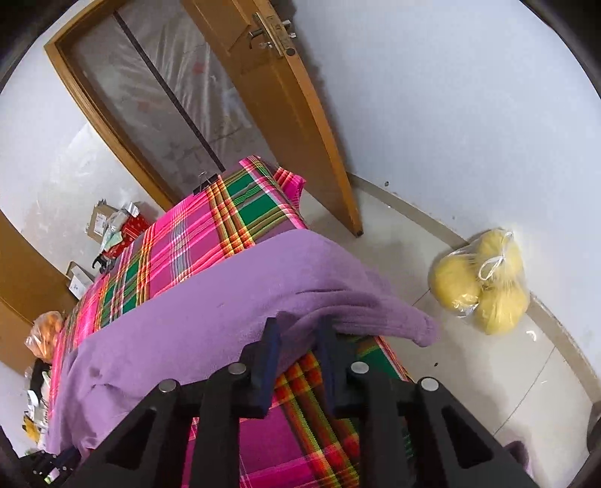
Input: Kindly provide the distance between the garment at [225, 311] and pixel [342, 154].
Output: 124.2 cm
Input: between pixel [236, 133] and pixel [260, 254] which is further from camera
Output: pixel [236, 133]
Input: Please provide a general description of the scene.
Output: The photo shows the interior of a room with pale walls and a light tiled floor, viewed from above a black gripper. A purple piece of fabric lies across a surface covered with a multicolored plaid cloth, and various small items are gathered at its far end. A brown door stands open in the background, and a clear bag of round yellow objects sits on the floor by the wall.
Input: Give the depth of the garment at [225, 311] relative to the camera.
Output: 14.1 cm
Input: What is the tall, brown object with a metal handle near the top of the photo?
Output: An open door.
Input: is pixel [361, 318] further away than 22 cm from cam
Output: no
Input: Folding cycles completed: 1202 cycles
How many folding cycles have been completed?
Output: A total of 1202 folding cycles have been completed.
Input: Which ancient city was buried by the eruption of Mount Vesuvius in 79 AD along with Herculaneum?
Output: The ancient city of Pompeii was buried by that eruption.
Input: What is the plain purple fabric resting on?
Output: A colorful plaid cloth.
